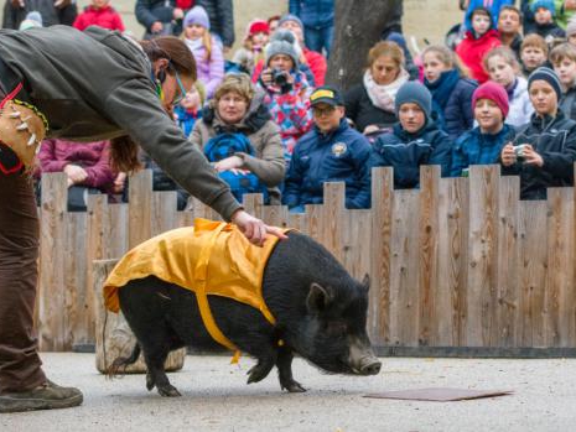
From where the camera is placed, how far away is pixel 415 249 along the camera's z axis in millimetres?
9280

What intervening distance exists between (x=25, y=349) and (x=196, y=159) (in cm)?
119

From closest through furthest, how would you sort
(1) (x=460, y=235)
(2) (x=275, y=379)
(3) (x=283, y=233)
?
(3) (x=283, y=233) → (2) (x=275, y=379) → (1) (x=460, y=235)

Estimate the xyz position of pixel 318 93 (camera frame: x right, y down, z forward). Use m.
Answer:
(0.23, -0.92, 10.30)

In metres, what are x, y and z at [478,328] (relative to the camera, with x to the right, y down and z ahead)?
(1.27, 0.75, 9.09)

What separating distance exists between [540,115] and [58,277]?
3.73 m

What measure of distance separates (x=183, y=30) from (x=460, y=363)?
6.89 m

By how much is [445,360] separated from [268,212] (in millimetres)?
1760

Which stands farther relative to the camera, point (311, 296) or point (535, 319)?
point (535, 319)

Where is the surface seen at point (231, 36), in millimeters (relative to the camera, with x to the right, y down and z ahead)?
(-650, -2049, 15581)

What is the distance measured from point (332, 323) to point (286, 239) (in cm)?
47

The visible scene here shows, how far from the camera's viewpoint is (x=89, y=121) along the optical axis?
612 centimetres

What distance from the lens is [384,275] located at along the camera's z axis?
30.7 ft

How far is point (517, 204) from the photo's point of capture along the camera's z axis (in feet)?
29.7

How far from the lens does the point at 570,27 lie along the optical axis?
1265 centimetres

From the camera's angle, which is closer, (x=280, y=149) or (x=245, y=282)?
(x=245, y=282)

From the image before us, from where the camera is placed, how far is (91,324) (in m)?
10.1

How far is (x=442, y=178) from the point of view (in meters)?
9.22

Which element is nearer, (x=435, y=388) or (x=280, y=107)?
(x=435, y=388)

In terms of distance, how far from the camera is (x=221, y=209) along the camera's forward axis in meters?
5.84

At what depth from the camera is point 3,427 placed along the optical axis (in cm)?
567

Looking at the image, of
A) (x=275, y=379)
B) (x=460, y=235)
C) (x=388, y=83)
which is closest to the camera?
(x=275, y=379)

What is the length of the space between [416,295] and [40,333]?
2.90 meters
